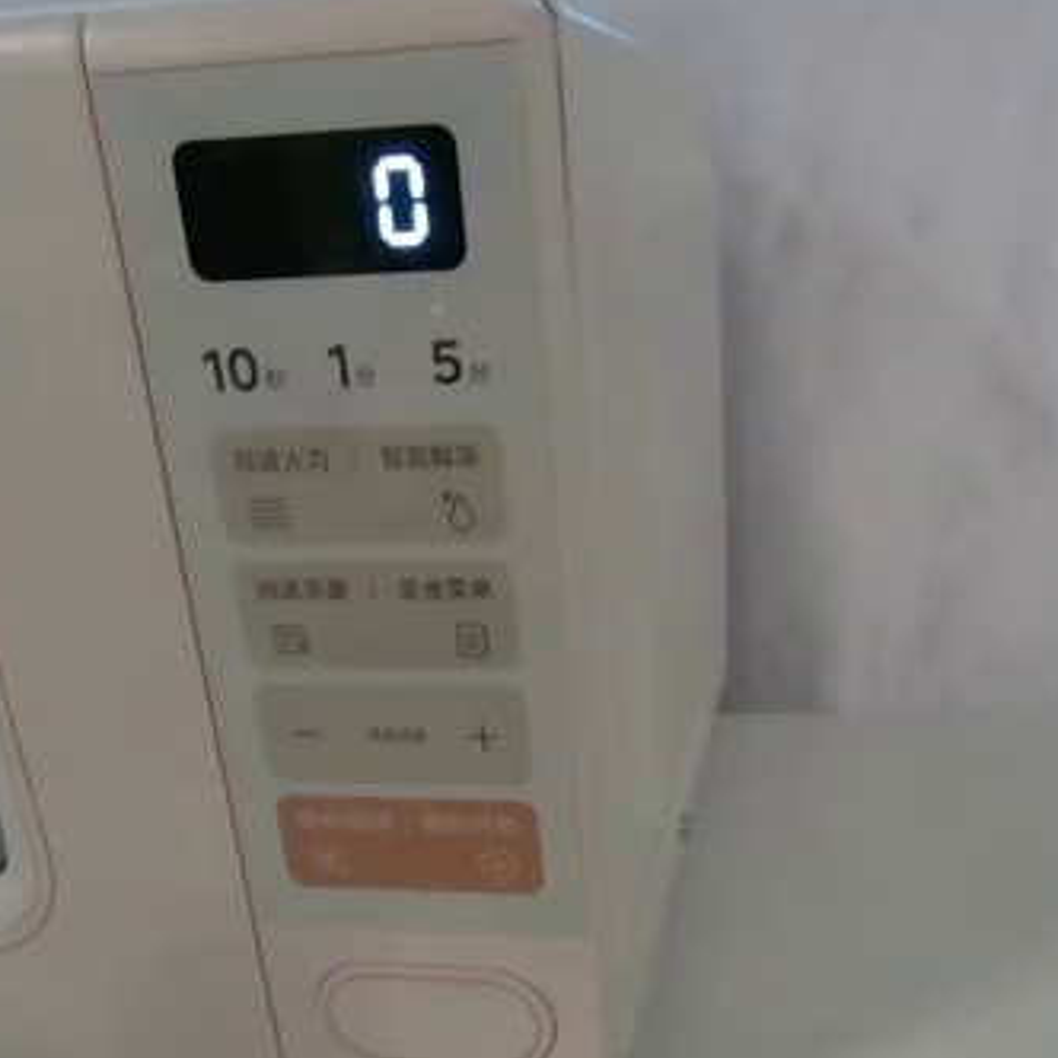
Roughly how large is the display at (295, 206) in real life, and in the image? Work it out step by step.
Physical span ≈ 5.1 cm
Edge pixels: (183, 215), (459, 195)
Apparent span = √((459 − 183)² + (215 − 195)²) = 277 px
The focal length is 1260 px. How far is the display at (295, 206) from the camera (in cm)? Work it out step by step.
Distance = focal length × physical span / apparent span = 1260 × 5.1 / 277 = 23.2 cm
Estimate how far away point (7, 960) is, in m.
0.305
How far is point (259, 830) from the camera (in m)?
0.274
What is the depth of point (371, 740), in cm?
26.1
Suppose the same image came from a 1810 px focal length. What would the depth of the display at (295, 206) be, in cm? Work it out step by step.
Distance = focal length × physical span / apparent span = 1810 × 5.1 / 277 = 33.3 cm
